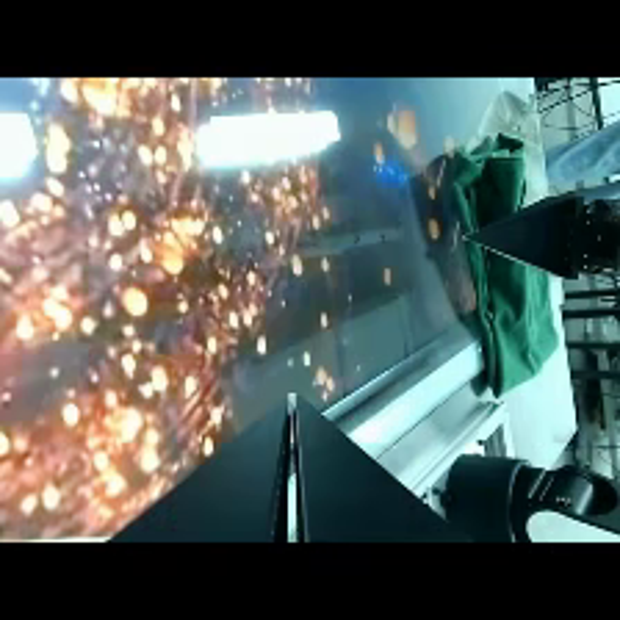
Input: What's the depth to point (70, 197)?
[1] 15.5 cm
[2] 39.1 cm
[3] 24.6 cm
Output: 2
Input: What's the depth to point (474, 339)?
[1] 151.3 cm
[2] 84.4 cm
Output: 2
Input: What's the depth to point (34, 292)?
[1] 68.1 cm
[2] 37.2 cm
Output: 2
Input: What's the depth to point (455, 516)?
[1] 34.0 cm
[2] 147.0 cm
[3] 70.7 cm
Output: 3
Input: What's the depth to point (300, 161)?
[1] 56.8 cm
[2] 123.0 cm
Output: 1
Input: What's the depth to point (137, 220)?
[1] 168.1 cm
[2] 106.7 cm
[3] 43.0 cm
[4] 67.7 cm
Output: 3
